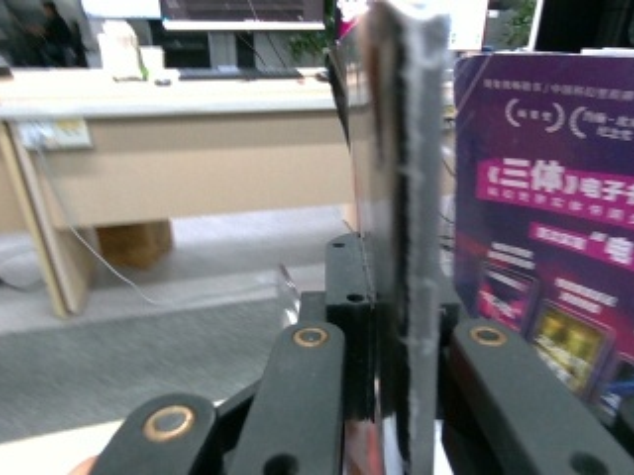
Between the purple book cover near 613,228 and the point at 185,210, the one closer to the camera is the purple book cover near 613,228.
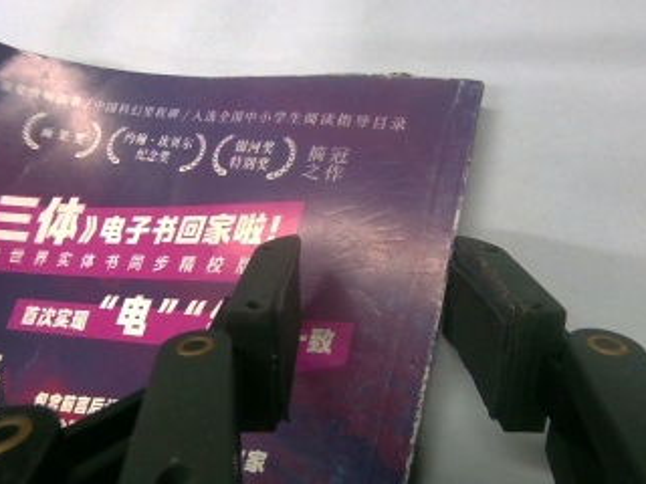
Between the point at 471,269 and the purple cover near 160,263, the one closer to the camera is the point at 471,269.
